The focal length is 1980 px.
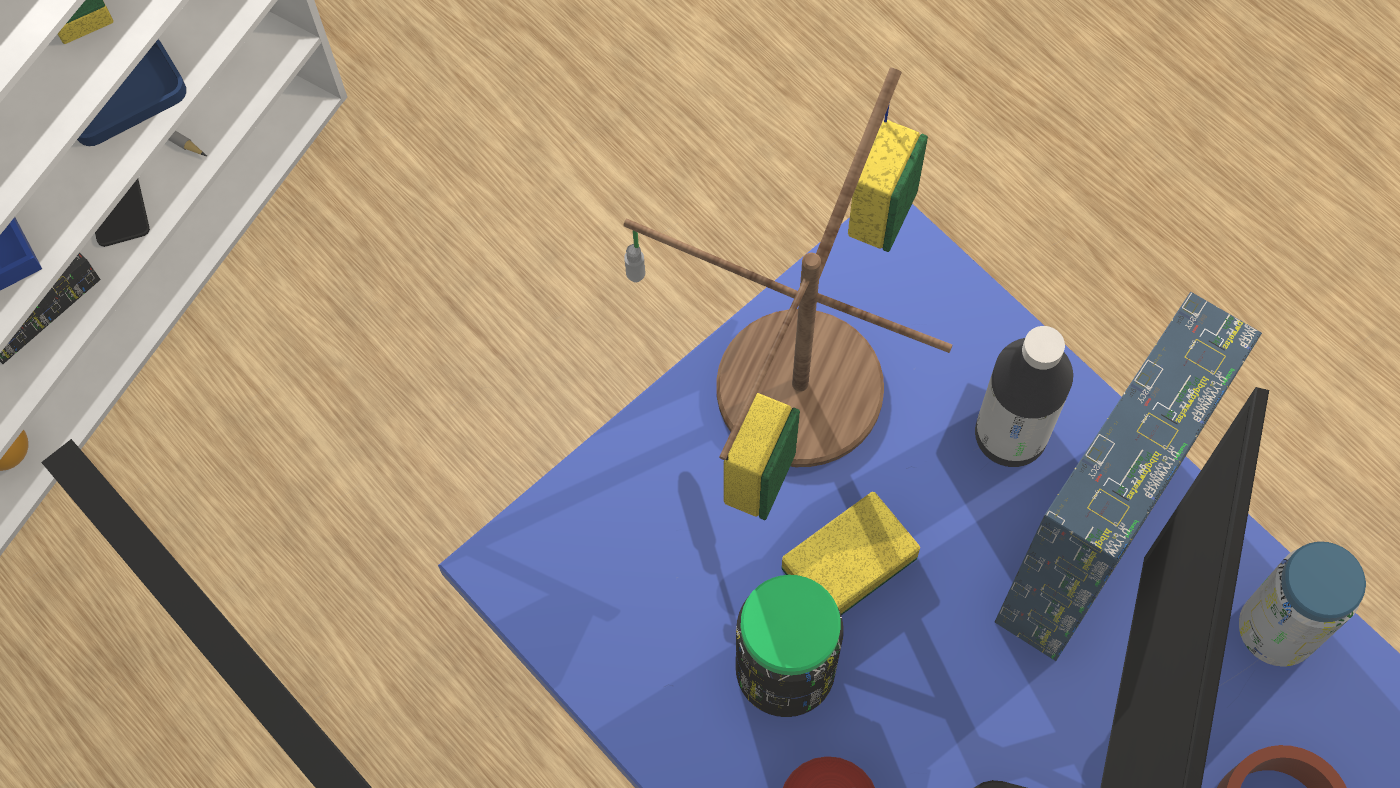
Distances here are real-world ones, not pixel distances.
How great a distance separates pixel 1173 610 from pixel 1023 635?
32.3cm

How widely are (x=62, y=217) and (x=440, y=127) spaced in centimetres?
60.3

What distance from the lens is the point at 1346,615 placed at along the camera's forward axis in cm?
144.5

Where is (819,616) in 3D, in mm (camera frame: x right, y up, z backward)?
(87, -162, -1441)

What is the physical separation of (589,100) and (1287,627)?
5.184 feet

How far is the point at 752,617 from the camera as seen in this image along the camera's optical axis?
4.730ft

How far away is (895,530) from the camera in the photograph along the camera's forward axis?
1.583 m

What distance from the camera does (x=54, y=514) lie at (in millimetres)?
2592

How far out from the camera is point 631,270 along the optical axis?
1557 mm

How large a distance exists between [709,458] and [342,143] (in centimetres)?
133.0

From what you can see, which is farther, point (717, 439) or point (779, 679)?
point (717, 439)

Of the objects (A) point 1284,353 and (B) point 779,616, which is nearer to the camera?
(B) point 779,616

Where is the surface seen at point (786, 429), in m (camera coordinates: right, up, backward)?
(0.062, -0.026, -1.423)

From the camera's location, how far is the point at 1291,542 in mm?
2557

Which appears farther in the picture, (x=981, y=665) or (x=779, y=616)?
(x=981, y=665)

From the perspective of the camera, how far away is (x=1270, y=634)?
1.512 meters

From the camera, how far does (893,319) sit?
1.684 m
